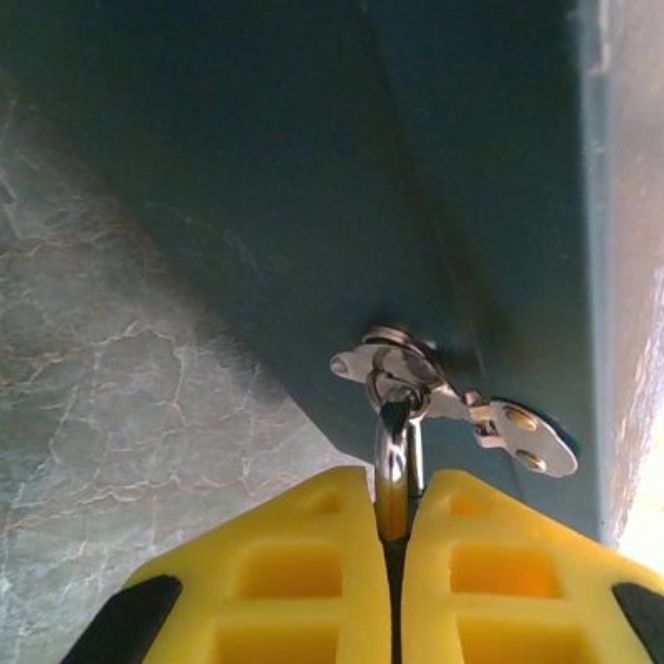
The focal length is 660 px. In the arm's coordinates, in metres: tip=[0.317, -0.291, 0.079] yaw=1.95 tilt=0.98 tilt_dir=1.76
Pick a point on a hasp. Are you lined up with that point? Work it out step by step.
Hasp: at (448, 400)
Going straight down, the gripper lands at: (114, 340)
Gap right in the image ≈ 0.018 m
Gap up in the image ≈ 0.006 m (measured parallel to the ground, though from here the point appears below the landing spot)
Image right, in the arm's axes = (cos(yaw), sin(yaw)) = (cos(1.95), sin(1.95)) = (-0.370, 0.929)
Image up, in the arm's axes = (-sin(yaw), cos(yaw)) = (-0.929, -0.370)
Move = gap right × image right + gap up × image up = 0.018 × (-0.370, 0.929) + 0.006 × (-0.929, -0.370) = (-0.012, 0.015) m
New position = tip + move = (0.317, -0.291) + (-0.012, 0.015) = (0.305, -0.276) m
Length of the move = √((-0.012)² + 0.015²) = 0.019 m
Lined up (within 0.02 m)? 0.019 < 0.02, so yes
